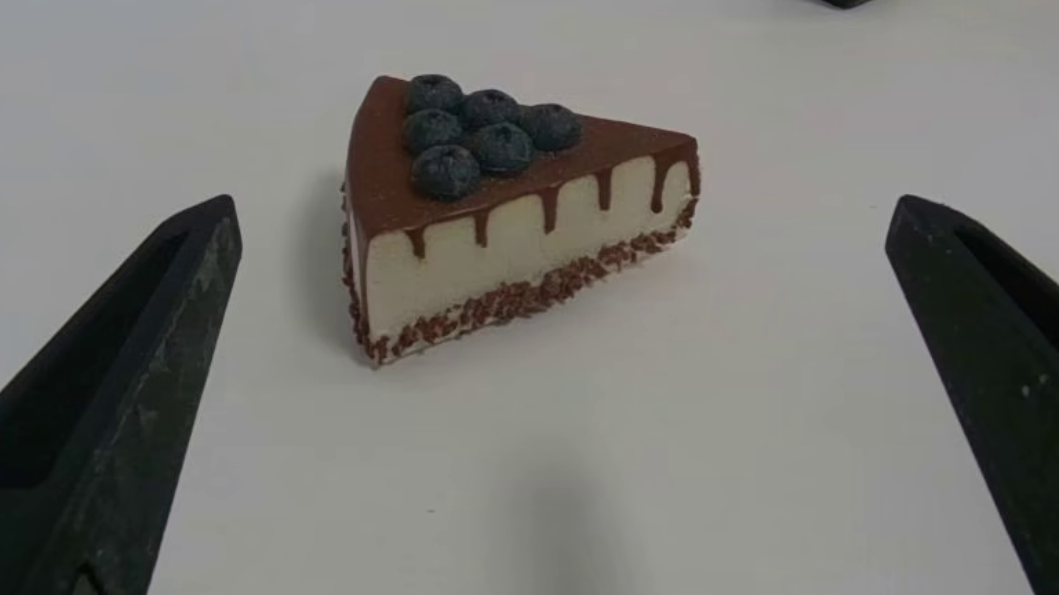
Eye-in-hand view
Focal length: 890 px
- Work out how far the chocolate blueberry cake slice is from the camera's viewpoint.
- It's 21.1 centimeters away.
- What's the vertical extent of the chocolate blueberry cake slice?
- It stands 4.8 centimeters high.
